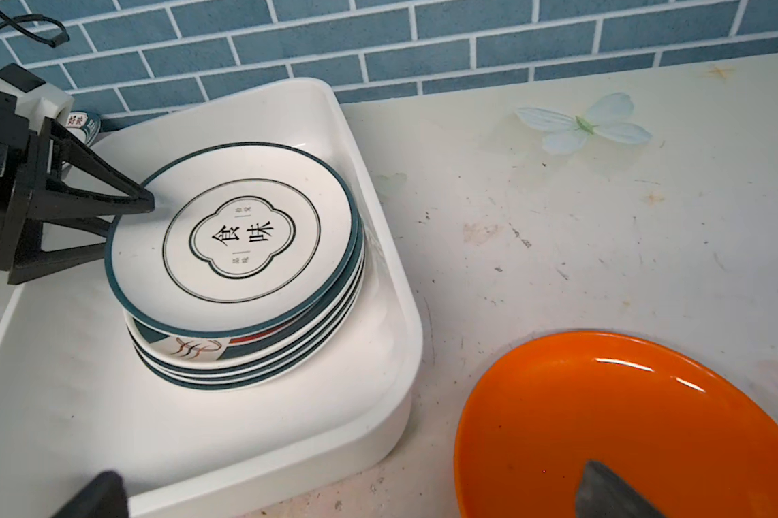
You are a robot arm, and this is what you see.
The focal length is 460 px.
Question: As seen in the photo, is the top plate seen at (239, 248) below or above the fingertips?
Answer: above

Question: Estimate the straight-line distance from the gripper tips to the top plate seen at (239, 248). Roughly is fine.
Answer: 0.26 meters

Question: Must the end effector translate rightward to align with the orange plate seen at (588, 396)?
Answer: yes

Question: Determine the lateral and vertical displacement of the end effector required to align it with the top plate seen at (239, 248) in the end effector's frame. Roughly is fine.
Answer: 0.07 meters to the left; 0.08 meters down

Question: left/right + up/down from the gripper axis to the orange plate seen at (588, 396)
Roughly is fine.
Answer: 0.14 meters to the right; 0.10 meters down

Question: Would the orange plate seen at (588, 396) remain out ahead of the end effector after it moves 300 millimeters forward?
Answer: no

